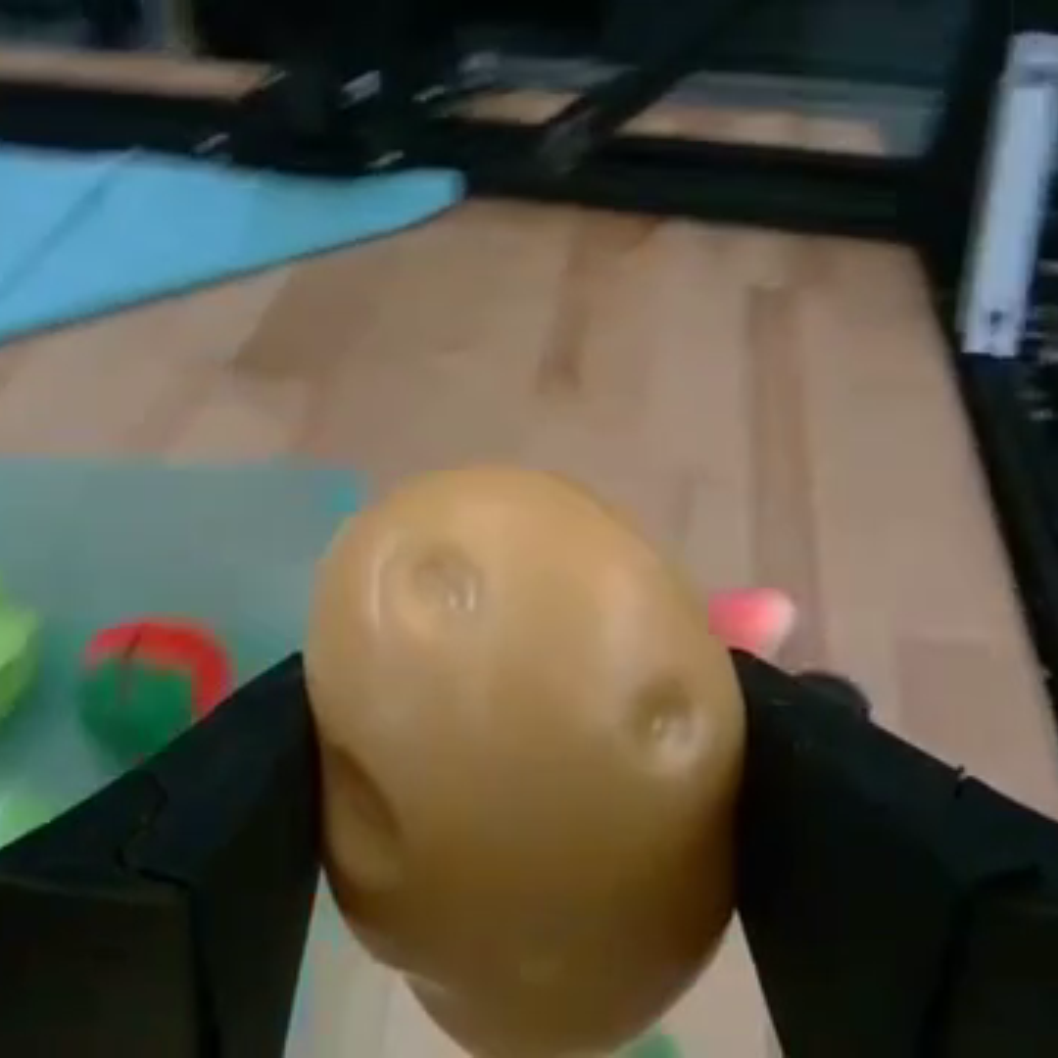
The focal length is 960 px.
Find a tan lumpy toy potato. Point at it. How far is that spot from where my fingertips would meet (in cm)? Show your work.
Where the fingertips would meet: at (523, 706), depth ≈ 11.0 cm
Tan lumpy toy potato: at (521, 671), depth ≈ 7.9 cm
Ahead = object depth - fingertip depth = 7.9 - 11.0 = -3.1 cm
Right of the fingertips ≈ -0.3 cm
Down from the fingertips ≈ -0.8 cm
Straight-line distance = √(ahead² + right² + down²) = √((-3.1)² + (-0.3)² + (-0.8)²) = 3.2 cm
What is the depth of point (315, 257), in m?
0.51
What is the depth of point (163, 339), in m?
0.46
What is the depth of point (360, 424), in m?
0.41
